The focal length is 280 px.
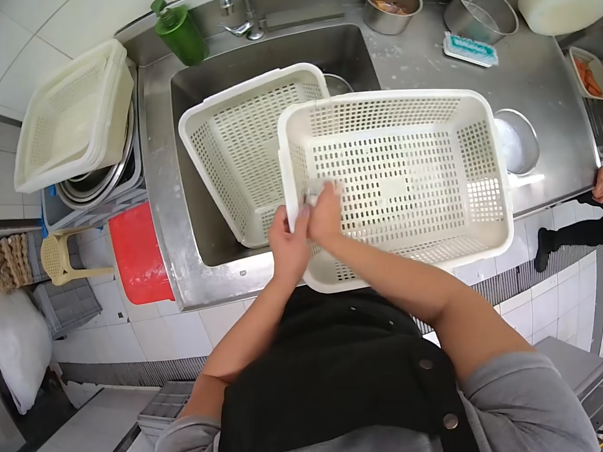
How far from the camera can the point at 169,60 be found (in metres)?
0.607

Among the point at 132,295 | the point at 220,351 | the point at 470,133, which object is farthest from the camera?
the point at 132,295

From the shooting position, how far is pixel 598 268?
1.250 meters

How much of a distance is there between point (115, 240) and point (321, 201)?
0.941 meters

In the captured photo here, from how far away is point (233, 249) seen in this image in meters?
0.819

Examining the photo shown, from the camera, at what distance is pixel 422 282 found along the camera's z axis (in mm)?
350

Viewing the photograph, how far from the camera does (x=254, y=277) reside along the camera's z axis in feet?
1.998

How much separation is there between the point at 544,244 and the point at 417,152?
145.8cm

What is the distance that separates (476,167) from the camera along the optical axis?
507 mm

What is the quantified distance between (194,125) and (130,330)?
1.595 metres

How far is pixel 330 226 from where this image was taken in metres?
0.486

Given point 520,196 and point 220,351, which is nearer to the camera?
point 220,351

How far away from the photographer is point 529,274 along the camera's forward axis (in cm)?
134.5

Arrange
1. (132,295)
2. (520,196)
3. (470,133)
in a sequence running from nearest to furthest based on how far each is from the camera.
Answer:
(470,133) → (520,196) → (132,295)

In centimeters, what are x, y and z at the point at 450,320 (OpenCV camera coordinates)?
(18.3, 12.1, 29.7)

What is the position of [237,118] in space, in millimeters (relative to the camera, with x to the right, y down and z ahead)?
(-179, -283, 691)

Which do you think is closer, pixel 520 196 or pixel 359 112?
pixel 359 112

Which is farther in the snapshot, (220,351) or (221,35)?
(221,35)

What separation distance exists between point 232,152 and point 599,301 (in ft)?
9.777

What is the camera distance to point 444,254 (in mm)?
487

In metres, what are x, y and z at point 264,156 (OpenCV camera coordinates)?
(-0.109, -0.196, 0.765)

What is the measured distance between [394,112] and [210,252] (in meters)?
0.536

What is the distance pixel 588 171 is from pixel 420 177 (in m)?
0.637
